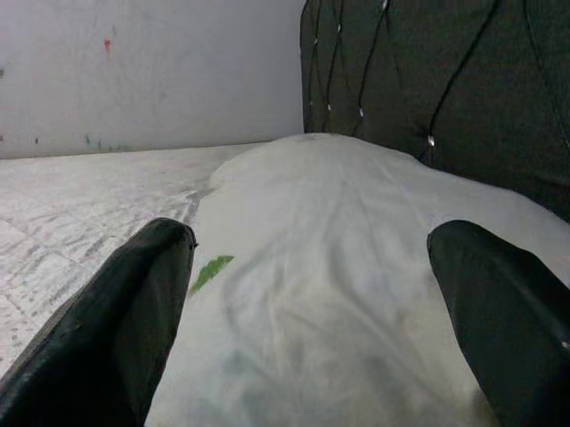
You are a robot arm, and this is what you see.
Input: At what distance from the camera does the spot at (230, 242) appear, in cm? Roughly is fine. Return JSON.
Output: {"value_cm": 30}
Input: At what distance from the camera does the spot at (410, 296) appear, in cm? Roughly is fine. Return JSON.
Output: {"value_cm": 21}
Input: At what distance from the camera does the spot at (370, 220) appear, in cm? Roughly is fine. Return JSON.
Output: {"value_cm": 26}
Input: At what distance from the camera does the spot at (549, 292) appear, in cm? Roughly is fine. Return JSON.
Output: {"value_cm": 7}
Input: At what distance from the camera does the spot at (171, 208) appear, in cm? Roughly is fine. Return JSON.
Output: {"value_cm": 77}
